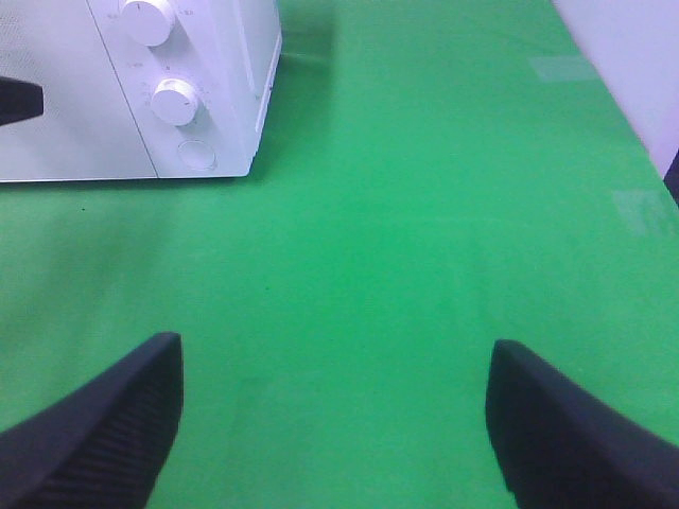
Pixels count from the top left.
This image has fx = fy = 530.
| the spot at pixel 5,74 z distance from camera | 17.8 inches. |
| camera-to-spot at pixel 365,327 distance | 16.7 inches. |
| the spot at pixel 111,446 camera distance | 3.3 inches. |
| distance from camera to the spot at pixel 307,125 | 24.2 inches. |
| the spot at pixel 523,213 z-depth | 19.7 inches. |
